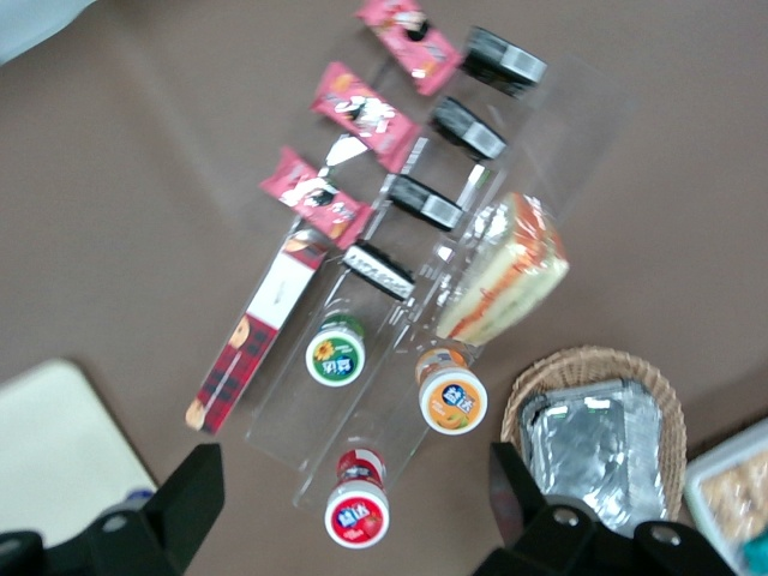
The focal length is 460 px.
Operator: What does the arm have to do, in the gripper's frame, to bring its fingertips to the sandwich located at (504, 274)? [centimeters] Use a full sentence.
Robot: To bring the fingertips to the sandwich located at (504, 274), the gripper must move 9.7 centimeters to the right, 3.8 centimeters up and 20.9 centimeters forward.
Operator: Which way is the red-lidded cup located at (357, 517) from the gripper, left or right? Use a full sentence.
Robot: To line up with the red-lidded cup located at (357, 517), the gripper must shift left.
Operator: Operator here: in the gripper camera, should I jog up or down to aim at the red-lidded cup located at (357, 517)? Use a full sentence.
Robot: Going by the hand-eye camera, the hand must shift toward the red-lidded cup located at (357, 517) down.
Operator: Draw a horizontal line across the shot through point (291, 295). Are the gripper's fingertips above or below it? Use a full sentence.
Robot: The gripper's fingertips appear below point (291, 295) in the shot.
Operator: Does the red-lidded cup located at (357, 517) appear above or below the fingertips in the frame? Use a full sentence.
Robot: The red-lidded cup located at (357, 517) appears below the fingertips in the frame.
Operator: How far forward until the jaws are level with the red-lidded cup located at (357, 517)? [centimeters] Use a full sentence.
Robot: The forward distance from the fingertips along the approach axis to the red-lidded cup located at (357, 517) is 21.4 centimeters.
